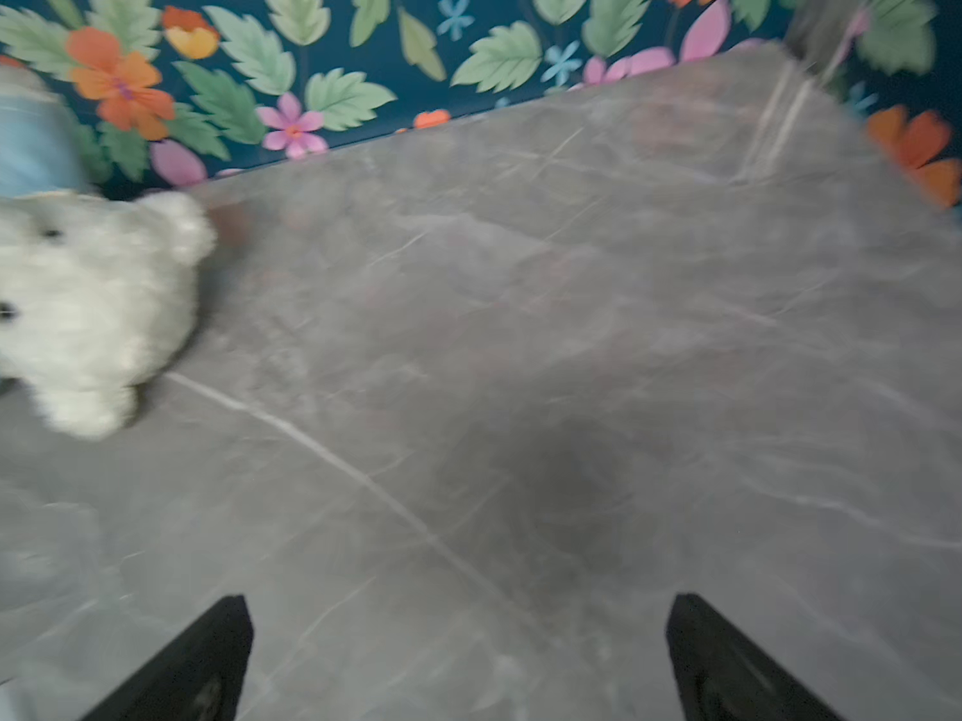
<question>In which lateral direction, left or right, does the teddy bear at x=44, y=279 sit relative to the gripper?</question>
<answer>Left, that's it.</answer>
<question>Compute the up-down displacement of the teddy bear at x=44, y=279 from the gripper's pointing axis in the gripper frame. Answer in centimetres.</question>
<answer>2.6cm up relative to the gripper axis.</answer>
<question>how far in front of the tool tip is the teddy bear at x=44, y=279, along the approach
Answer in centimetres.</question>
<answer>Looks like 16.9cm.</answer>
